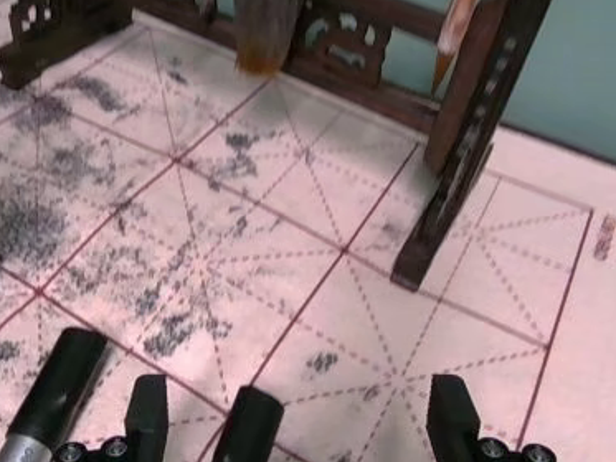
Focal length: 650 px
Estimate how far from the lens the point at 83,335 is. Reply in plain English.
I'd estimate 245 mm.

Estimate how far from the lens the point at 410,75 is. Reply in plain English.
I'd estimate 399 mm.

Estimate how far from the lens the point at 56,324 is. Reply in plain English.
I'd estimate 266 mm.

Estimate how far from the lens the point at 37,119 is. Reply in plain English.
I'd estimate 346 mm.

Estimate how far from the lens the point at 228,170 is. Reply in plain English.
I'd estimate 336 mm.

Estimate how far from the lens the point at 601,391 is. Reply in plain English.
I'd estimate 276 mm.

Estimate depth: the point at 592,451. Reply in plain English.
It's about 259 mm away.

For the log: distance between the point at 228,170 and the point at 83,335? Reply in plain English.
Around 124 mm, point to point.

